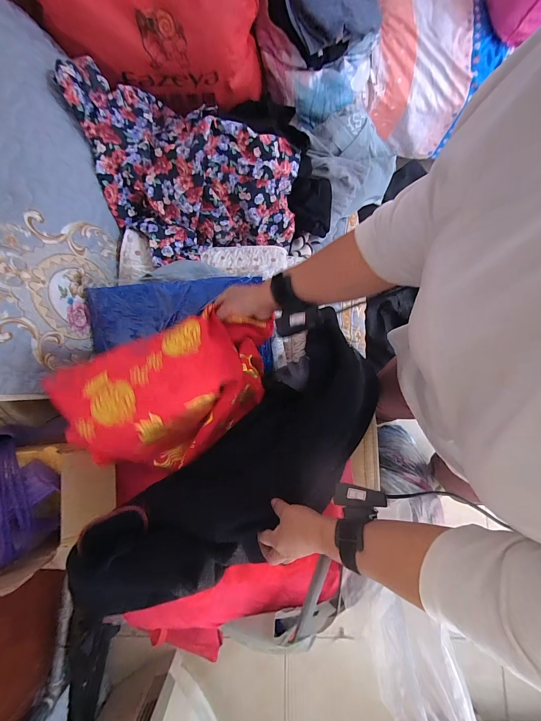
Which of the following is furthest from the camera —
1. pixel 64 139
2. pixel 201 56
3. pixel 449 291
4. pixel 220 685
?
pixel 220 685

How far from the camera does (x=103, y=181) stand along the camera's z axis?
562mm

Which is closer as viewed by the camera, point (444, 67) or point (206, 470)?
point (206, 470)

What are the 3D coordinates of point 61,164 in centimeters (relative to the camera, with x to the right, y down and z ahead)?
(-36.6, -34.3, 51.5)

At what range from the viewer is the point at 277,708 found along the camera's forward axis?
3.586 ft

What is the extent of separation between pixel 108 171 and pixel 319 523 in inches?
27.72

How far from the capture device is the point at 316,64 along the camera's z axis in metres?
0.679

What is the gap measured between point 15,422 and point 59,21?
767 millimetres

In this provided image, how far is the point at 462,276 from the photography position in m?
0.217

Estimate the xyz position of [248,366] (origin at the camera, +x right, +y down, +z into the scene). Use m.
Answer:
(-0.038, 0.011, 0.518)

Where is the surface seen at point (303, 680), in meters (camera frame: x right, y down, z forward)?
(0.128, 1.225, 1.127)

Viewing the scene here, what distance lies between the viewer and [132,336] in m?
0.561

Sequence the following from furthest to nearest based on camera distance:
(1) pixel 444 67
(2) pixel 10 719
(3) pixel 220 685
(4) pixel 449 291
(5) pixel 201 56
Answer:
(3) pixel 220 685 → (1) pixel 444 67 → (2) pixel 10 719 → (5) pixel 201 56 → (4) pixel 449 291

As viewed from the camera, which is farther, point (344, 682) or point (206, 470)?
point (344, 682)

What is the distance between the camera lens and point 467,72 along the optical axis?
91.9 cm

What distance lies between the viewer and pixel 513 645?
0.732ft

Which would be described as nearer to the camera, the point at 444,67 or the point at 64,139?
the point at 64,139

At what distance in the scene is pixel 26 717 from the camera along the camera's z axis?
2.617ft

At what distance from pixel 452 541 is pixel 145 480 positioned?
0.459 m

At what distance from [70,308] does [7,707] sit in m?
1.064

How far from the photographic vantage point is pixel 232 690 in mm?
1069

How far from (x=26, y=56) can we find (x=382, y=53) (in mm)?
950

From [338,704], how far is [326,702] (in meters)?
0.044
